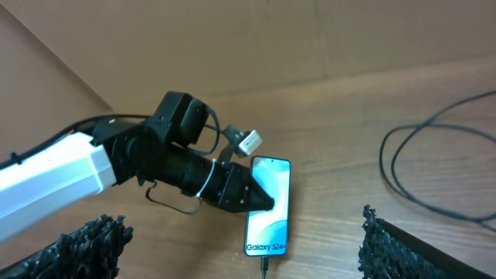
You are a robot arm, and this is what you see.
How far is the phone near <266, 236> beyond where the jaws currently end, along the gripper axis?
23.2 centimeters

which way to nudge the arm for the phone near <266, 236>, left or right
right

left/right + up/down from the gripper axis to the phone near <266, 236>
3.2 centimeters to the right, 24.2 centimeters down

